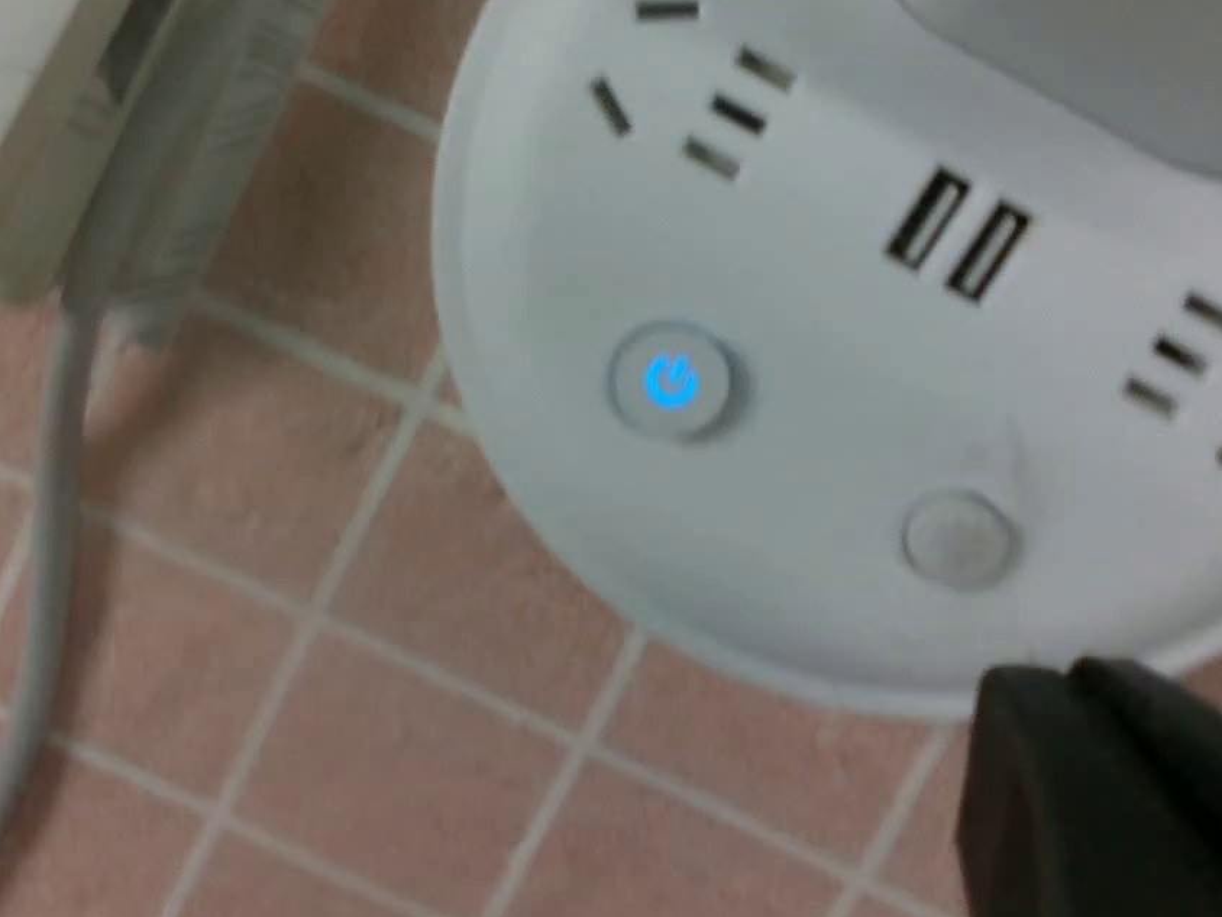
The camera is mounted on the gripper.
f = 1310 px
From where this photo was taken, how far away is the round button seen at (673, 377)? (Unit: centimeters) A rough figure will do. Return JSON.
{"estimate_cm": 17}

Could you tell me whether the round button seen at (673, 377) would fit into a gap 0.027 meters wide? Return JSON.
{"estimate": true}

